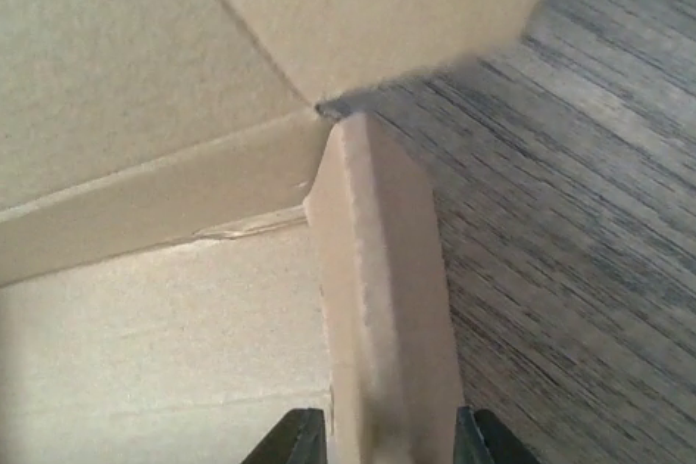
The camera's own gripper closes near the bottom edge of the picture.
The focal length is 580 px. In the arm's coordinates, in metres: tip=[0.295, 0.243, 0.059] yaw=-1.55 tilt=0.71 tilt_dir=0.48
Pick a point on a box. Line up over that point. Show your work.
Box: pixel (162, 261)
Spot straight below the gripper: (390, 442)
Offset right in the picture ≈ -0.091 m
Offset up in the picture ≈ 0.041 m
Picture right, in the arm's axes = (cos(yaw), sin(yaw)) = (cos(-1.55), sin(-1.55)) = (0.021, -1.000)
Picture up, in the arm's axes = (-sin(yaw), cos(yaw)) = (1.000, 0.021)
Move = offset right × picture right + offset up × picture up = -0.091 × (0.021, -1.000) + 0.041 × (1.000, 0.021) = (0.039, 0.092) m
Target = tip + move = (0.295, 0.243) + (0.039, 0.092) = (0.334, 0.335) m
Length of the move = √(0.039² + 0.092²) = 0.100 m
Lined up before moving (within 0.02 m)? 0.100 ≥ 0.02, so no
